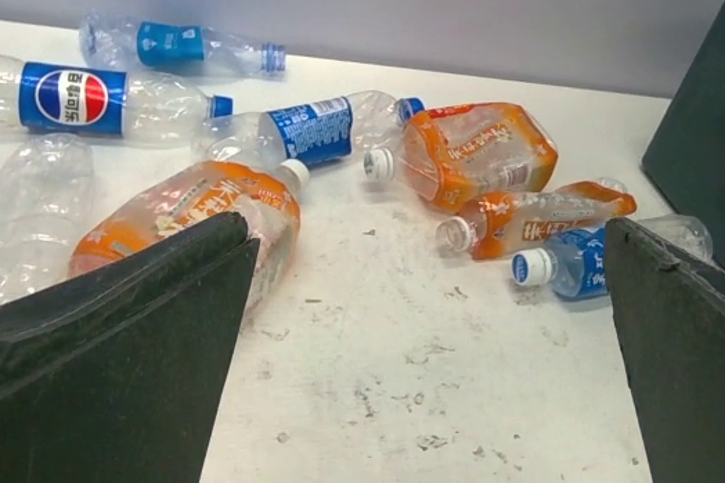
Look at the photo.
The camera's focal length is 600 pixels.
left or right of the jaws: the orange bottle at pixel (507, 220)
Right for the orange bottle at pixel (507, 220).

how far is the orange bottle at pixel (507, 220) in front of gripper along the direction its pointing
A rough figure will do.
The orange bottle at pixel (507, 220): 22 cm.

